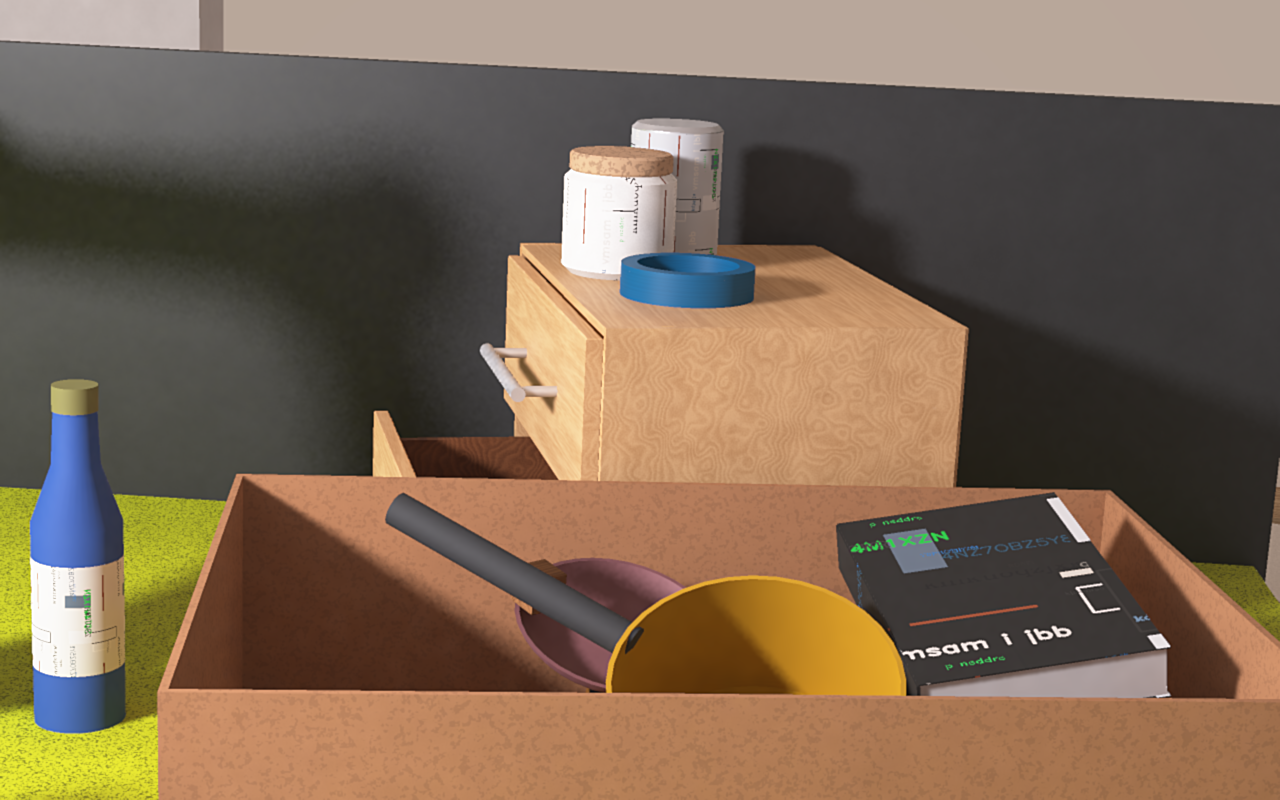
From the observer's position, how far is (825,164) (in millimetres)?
1840

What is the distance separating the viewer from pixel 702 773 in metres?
1.060

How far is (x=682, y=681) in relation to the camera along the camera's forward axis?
51.07 inches

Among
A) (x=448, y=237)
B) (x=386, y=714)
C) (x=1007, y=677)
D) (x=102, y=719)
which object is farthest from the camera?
(x=448, y=237)

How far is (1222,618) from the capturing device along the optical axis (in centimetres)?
124.5

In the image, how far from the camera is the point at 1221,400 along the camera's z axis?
6.107 feet

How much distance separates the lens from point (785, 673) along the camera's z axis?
4.282ft

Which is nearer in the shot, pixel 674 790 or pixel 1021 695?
pixel 674 790

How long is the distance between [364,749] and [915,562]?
0.412 m

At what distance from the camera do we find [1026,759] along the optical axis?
3.525 feet

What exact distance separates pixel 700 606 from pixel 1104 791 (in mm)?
284

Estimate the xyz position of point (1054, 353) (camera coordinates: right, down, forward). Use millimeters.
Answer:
(365, -41, 1863)

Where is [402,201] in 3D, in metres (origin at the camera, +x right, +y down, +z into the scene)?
(-0.211, -0.176, 1.875)

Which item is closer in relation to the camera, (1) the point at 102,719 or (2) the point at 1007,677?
(2) the point at 1007,677

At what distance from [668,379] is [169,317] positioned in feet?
2.123

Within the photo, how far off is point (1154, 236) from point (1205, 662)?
64.6cm

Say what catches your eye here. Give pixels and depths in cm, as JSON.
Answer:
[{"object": "bottle", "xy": [77, 576], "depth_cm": 137.9}]

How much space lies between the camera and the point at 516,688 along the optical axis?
1.461m
